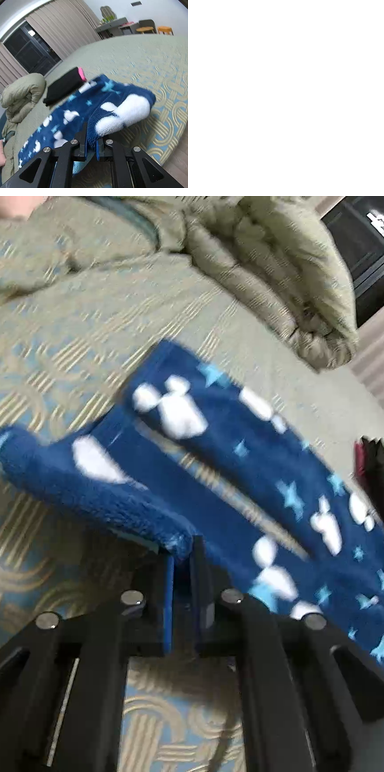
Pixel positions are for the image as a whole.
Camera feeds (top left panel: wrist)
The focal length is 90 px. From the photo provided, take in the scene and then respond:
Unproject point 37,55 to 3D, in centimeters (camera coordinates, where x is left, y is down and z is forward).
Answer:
(151.7, -107.9, 192.2)

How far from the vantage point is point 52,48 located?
77.62 inches

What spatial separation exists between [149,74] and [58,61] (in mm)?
2458

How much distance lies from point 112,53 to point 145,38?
281mm

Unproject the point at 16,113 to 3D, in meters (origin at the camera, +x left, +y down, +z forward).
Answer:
(0.979, 0.222, 0.785)

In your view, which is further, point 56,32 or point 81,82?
point 56,32

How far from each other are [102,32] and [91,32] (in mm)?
357

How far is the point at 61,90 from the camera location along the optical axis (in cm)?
45.0

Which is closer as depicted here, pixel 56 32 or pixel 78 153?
pixel 78 153

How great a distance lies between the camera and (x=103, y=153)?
0.195 feet

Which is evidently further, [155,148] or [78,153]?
[155,148]

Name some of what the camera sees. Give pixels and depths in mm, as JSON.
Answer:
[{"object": "black garment", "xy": [63, 86], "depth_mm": 454}]

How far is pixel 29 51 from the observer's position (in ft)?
5.77

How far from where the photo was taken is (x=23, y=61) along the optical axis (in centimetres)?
177.6

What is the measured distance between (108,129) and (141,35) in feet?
2.50

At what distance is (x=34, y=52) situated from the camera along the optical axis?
1.85 m

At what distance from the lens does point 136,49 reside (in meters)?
0.41

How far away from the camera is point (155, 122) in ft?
0.52
